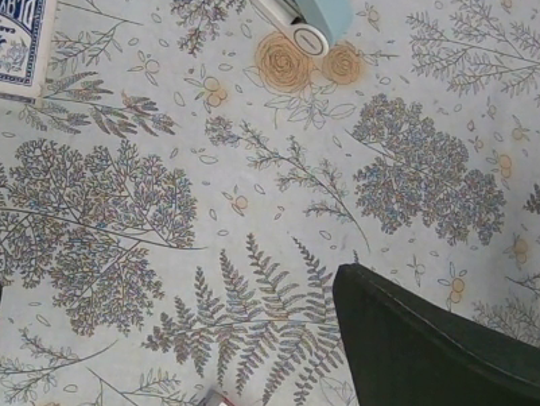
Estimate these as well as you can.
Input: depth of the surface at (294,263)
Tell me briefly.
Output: The surface at (294,263) has a depth from the camera of 0.357 meters.
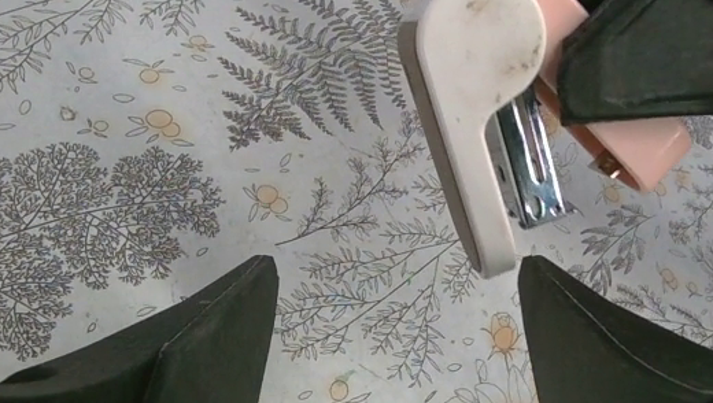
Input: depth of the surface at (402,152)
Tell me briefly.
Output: The surface at (402,152) has a depth from the camera of 0.320 meters.
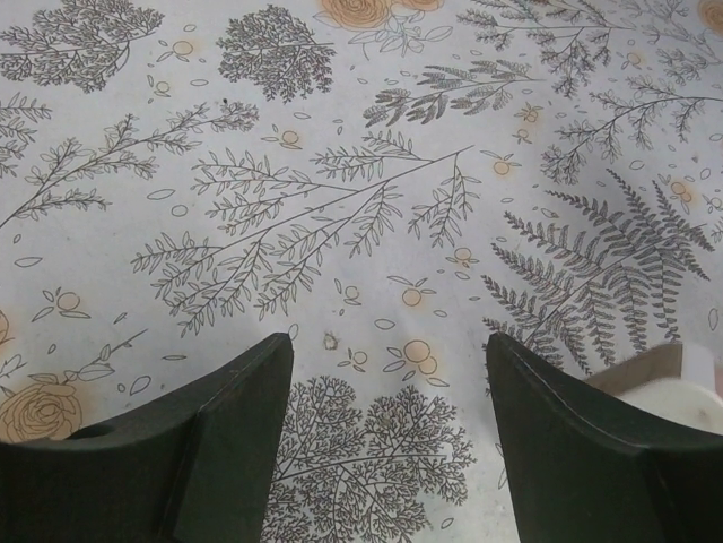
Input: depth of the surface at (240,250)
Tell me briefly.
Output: The surface at (240,250) has a depth from the camera of 0.213 meters.
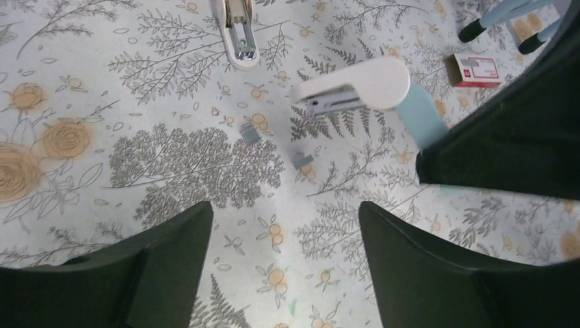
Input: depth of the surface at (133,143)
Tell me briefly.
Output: The surface at (133,143) has a depth from the camera of 0.220 meters.
